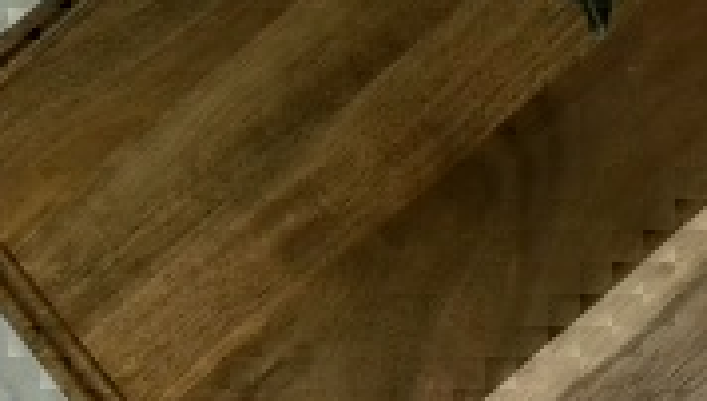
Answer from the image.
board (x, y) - (486, 303)
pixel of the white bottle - Can't see any white bottle
